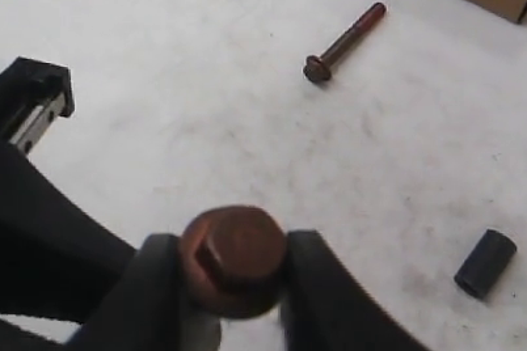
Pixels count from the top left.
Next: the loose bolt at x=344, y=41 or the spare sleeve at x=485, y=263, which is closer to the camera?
Pretty sure it's the spare sleeve.

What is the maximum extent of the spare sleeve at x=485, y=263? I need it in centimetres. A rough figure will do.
Estimated 4 centimetres.

